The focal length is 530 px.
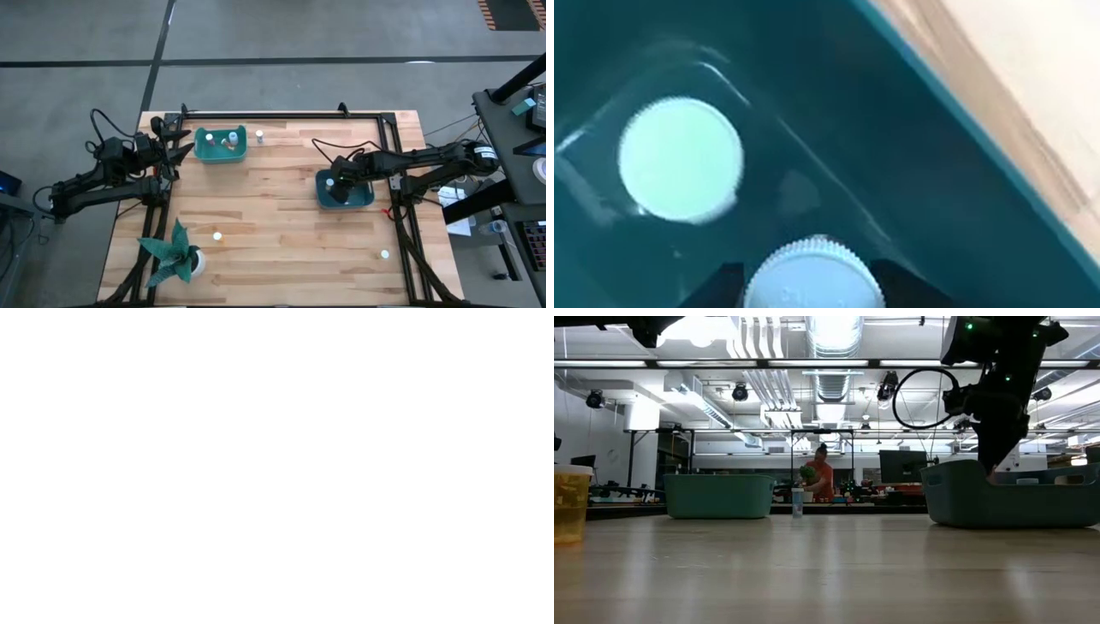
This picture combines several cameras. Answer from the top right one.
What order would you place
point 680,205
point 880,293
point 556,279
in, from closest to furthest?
point 880,293, point 680,205, point 556,279

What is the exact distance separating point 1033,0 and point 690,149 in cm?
14.1

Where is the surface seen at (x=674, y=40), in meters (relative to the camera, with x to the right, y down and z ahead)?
(-0.050, -0.037, 0.171)

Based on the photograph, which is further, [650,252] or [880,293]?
[650,252]

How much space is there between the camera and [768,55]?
0.517 ft

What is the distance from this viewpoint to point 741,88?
0.576 ft

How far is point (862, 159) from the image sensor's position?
0.163m

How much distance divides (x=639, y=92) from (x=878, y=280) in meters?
0.109

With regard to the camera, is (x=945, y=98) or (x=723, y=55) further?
(x=723, y=55)

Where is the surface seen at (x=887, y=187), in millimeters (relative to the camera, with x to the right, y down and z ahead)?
(18, 10, 163)

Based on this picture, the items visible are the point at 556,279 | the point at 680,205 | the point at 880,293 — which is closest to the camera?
the point at 880,293

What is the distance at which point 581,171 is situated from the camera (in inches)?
6.56

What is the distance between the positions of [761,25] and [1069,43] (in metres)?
0.115

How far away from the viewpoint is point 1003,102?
19.4 centimetres

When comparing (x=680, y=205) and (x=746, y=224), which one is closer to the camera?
(x=680, y=205)

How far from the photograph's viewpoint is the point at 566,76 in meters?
0.156

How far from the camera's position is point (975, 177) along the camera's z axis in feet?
0.391

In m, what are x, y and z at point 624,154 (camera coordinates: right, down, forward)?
(-0.044, 0.000, 0.112)

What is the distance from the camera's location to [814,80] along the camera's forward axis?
14.7 cm

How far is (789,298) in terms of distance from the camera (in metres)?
0.089

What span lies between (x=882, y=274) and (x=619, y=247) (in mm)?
102

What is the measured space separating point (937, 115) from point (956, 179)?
2.1 centimetres

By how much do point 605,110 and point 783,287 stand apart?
0.359 feet
